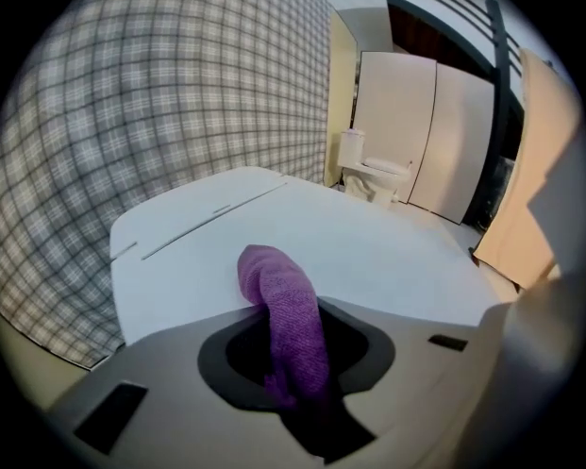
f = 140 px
Query: The surface at (376, 131) to the surface at (261, 175), how far? In m, please. Number only.
Result: 1.705
Query: Distance of the surface at (331, 128) from the lens? In m, please. Number only.
Result: 1.011
Query: Quick sanity check: the rolled purple cloth at (282, 312) more than 0.1 metres out from the camera?
Result: No.
Query: How distant is the rolled purple cloth at (282, 312) from the surface at (161, 233)? In m, please. Number only.
Result: 0.196
Query: Depth-wise, the surface at (403, 118) or the surface at (261, 175): which comes first?
Result: surface at (261, 175)
Query: Is it the case that the surface at (376, 131) is closer to the camera than the surface at (301, 187)?
Result: No.
Query: What distance separates the surface at (301, 187) from the surface at (331, 128)? In m, please. Number only.
Result: 1.120
